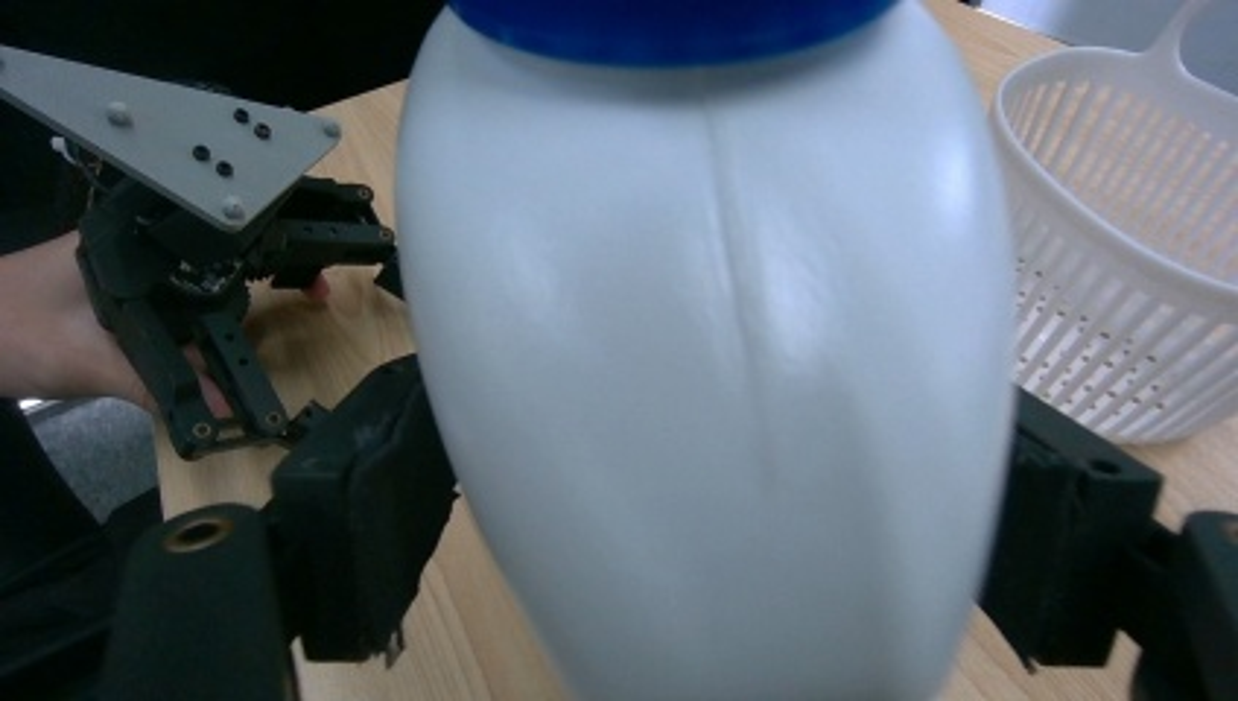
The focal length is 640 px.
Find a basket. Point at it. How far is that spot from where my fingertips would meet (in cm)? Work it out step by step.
Where the fingertips would meet: at (668, 386), depth ~ 11.2 cm
Basket: at (1116, 132), depth ~ 26.6 cm
Ahead = object depth - fingertip depth = 26.6 - 11.2 = 15.4 cm
Right of the fingertips ~ 20.2 cm
Down from the fingertips ~ -9.8 cm
Distance = sqrt(ahead**2 + right**2 + down**2) = sqrt(15.4**2 + 20.2**2 + (-9.8)**2) = 27.2 cm
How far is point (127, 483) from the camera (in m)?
1.027
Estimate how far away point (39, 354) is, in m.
0.238
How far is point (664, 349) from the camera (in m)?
0.066
